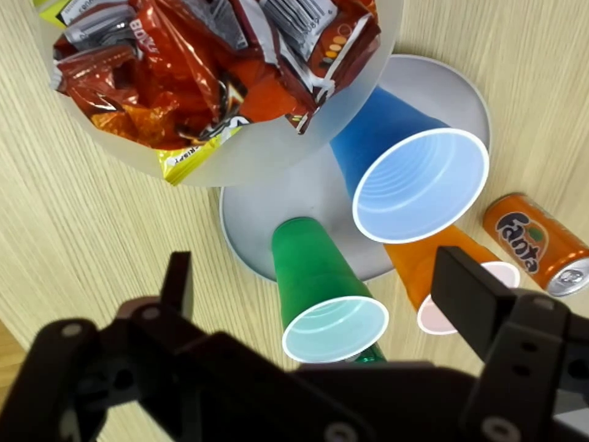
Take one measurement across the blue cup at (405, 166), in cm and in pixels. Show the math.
Physical size ≈ 9.3 cm
Endpoints: (370, 238), (430, 117)
Apparent size = √((430 − 370)² + (238 − 117)²) = 135 px
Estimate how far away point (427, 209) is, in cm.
34.6
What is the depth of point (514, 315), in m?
0.114
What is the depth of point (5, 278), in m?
0.441
